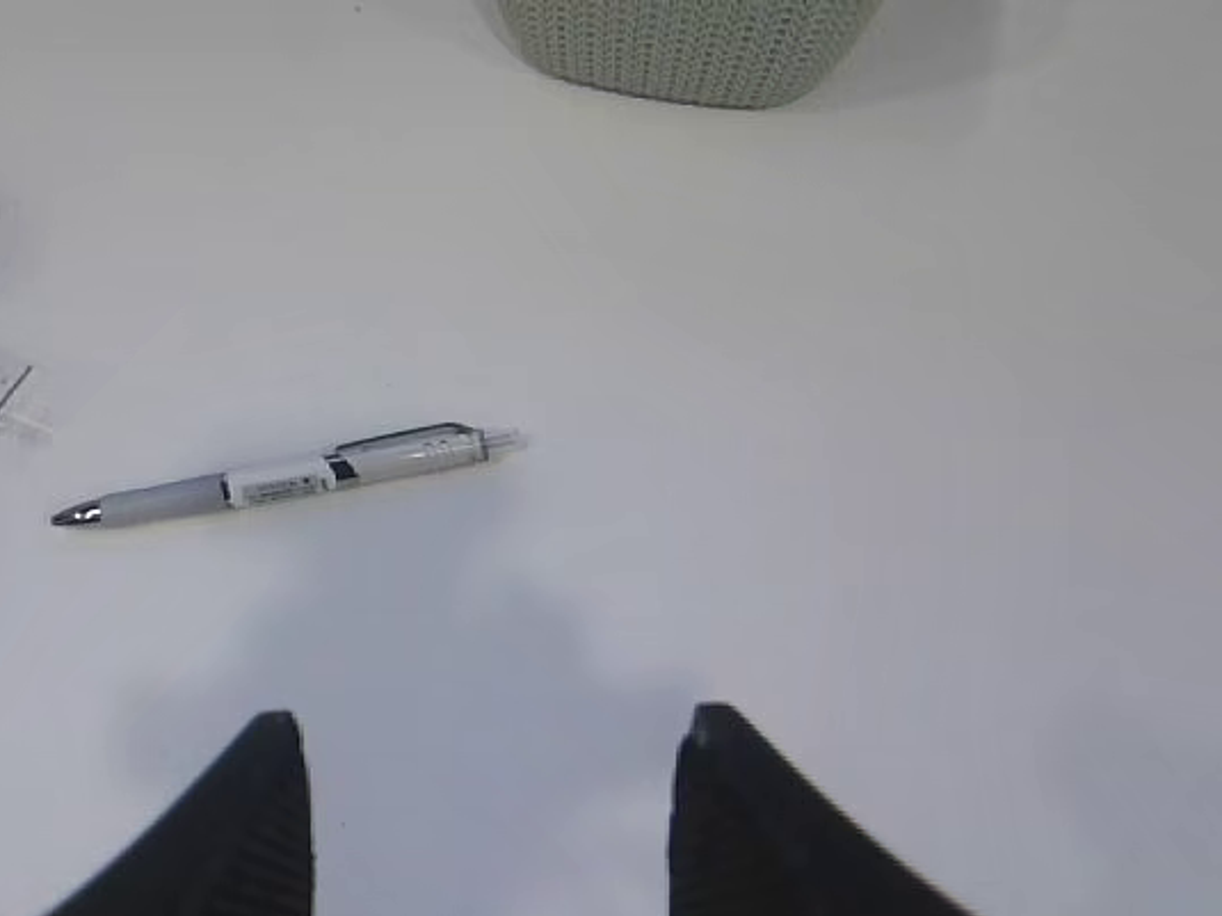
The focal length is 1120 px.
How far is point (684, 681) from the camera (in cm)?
33.9
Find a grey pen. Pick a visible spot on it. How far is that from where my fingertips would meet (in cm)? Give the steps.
Where the fingertips would meet: at (484, 739), depth ≈ 12.1 cm
Grey pen: at (441, 446), depth ≈ 35.9 cm
Forward = object depth − fingertip depth = 35.9 − 12.1 = 23.8 cm
Right of the fingertips ≈ -1.6 cm
Down from the fingertips ≈ -4.4 cm
Distance = √(forward² + right² + down²) = √(23.8² + (-1.6)² + (-4.4)²) = 24.3 cm
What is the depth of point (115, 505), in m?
0.354
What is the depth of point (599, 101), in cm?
42.4
